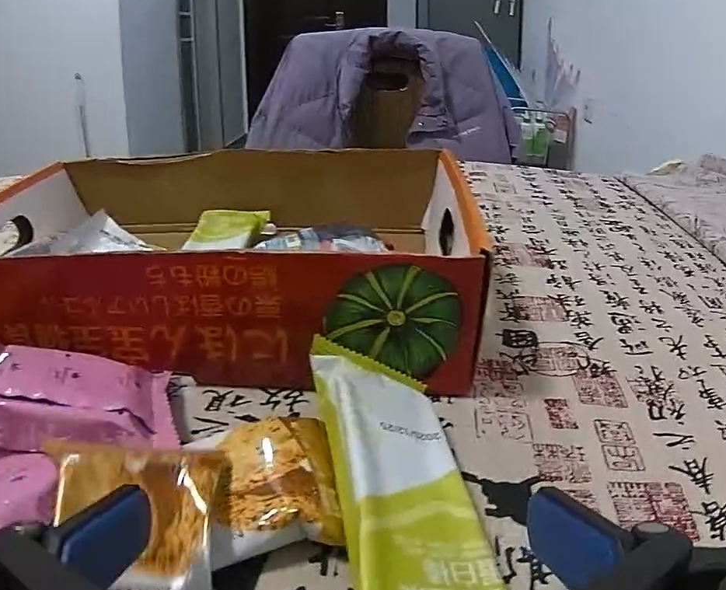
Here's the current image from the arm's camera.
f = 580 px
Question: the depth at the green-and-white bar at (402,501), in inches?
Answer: About 6.5 in

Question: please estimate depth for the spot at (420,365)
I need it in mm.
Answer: About 254 mm

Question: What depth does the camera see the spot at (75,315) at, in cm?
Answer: About 25.0 cm

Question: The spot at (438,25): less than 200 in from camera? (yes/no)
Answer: Yes

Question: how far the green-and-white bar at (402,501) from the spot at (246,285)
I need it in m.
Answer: About 0.116 m

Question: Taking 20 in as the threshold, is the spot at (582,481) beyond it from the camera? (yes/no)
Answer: No

